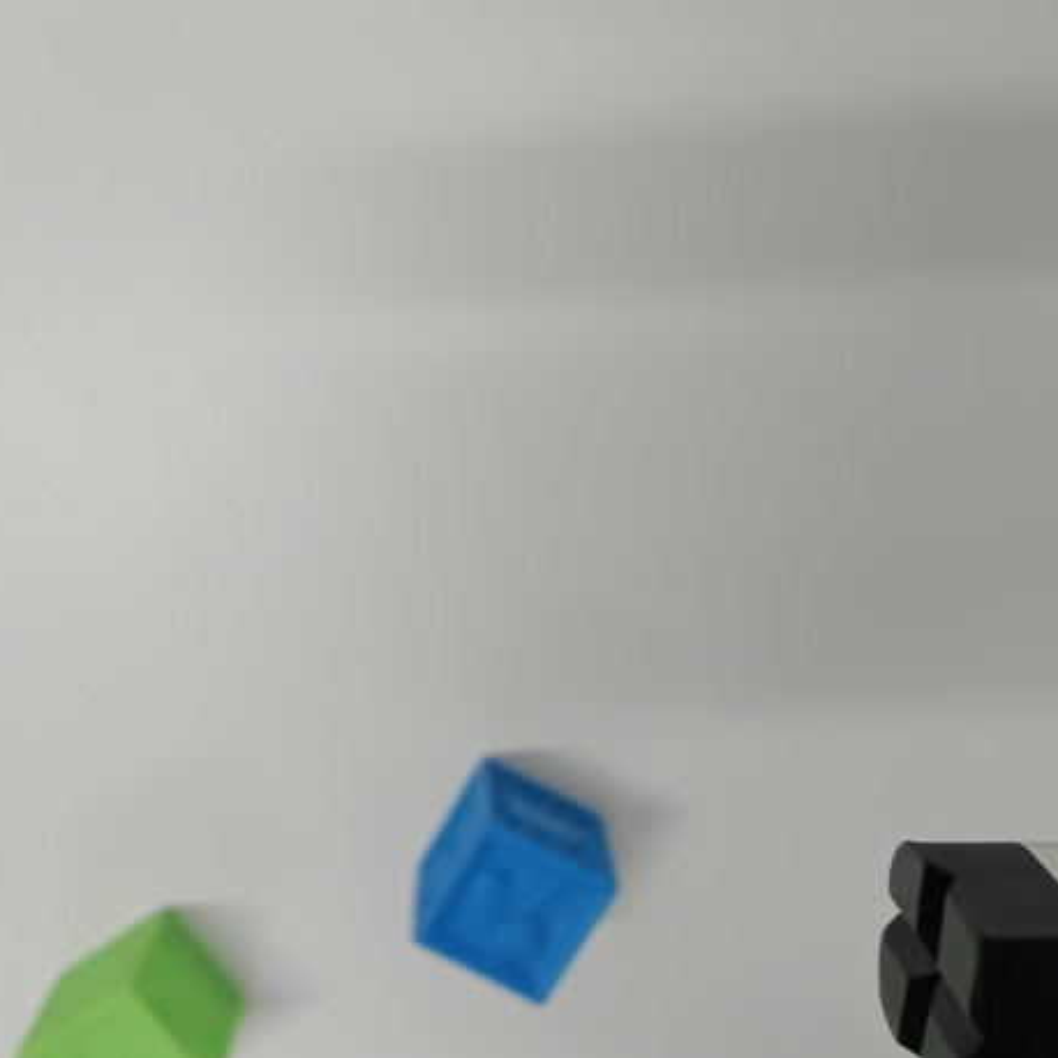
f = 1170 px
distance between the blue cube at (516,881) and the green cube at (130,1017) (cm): 14.5
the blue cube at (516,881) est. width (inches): 2.7
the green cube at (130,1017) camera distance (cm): 41.6
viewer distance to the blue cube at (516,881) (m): 0.408
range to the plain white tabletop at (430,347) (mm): 412
